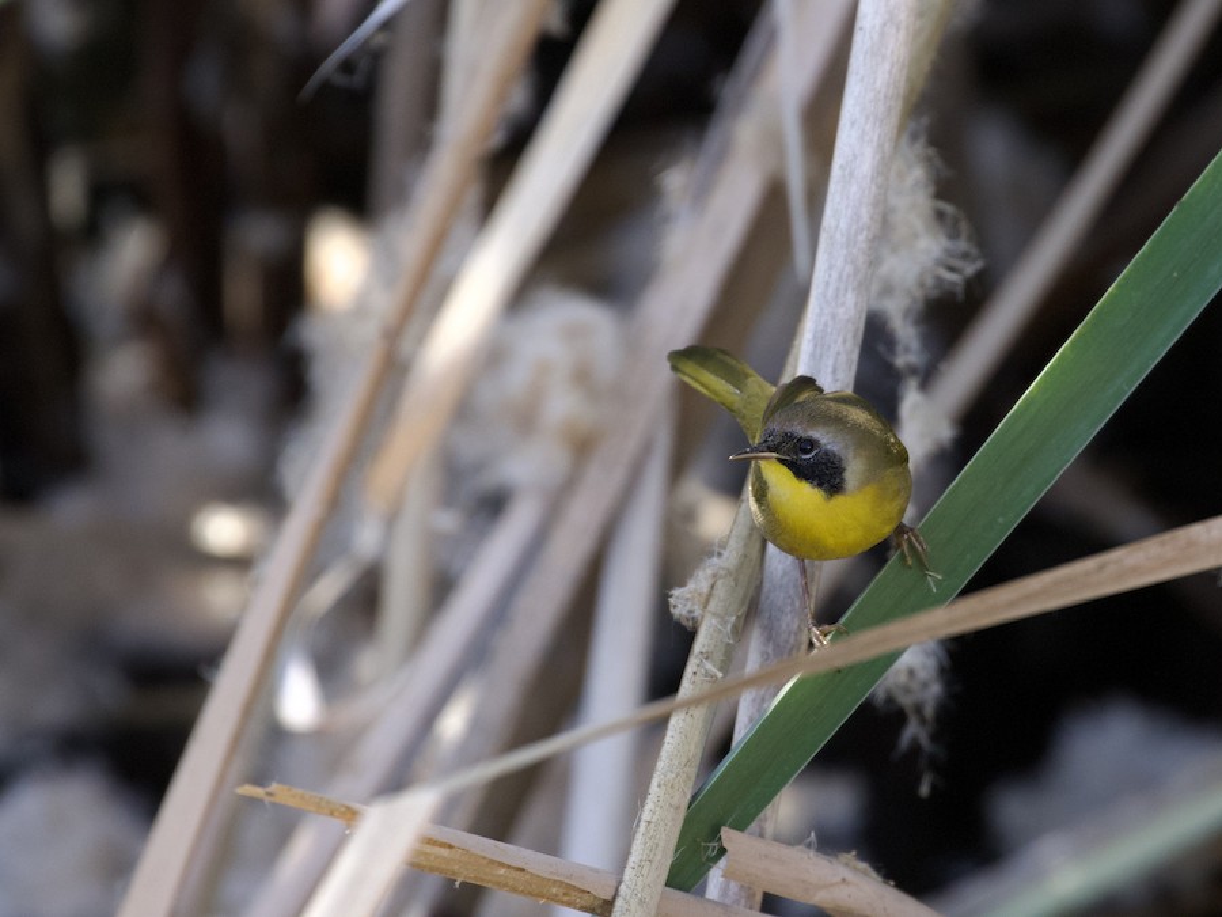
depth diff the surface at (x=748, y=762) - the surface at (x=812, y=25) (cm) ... -23
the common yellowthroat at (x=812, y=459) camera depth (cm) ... 65
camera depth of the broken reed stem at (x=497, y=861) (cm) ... 56
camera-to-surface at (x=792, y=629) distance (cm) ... 64
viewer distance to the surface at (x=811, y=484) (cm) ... 65
